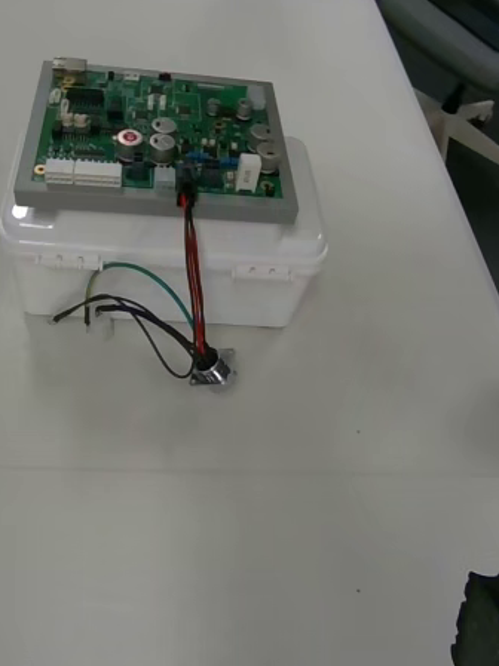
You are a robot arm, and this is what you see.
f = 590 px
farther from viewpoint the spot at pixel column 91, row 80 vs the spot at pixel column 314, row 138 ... spot at pixel column 314, row 138
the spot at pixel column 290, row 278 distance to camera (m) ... 0.452
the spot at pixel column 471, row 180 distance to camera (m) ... 1.926
